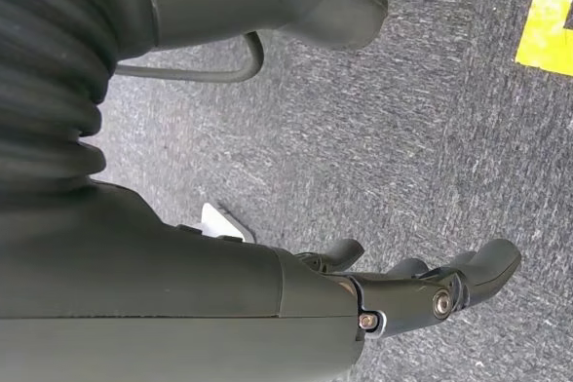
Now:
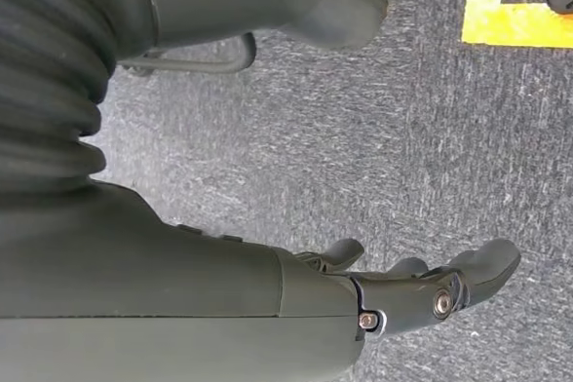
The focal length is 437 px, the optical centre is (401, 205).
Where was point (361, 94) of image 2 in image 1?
[401, 97]
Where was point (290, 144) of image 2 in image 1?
[322, 136]
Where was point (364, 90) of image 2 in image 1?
[405, 94]
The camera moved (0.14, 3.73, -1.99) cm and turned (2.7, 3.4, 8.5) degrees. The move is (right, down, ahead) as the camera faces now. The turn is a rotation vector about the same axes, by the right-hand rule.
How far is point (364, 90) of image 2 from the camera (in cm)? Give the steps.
Match in image 1: (405, 94)
Lens distortion: small
With the camera's turn undone = (405, 94) rotated by (-2.7, -3.4, -8.5) degrees = (364, 118)
Disparity in y = 118 - 90 = 28 px
Pixels from centre = 118 - 205 = -87 px
Depth = (focal length * move down - pixels from centre * move ahead) / disparity = (437 * 3.73 - (-87) * (-1.99)) / 28 = (1630.01 - 173.13) / 28 = 1456.88 / 28 = 52.0 cm
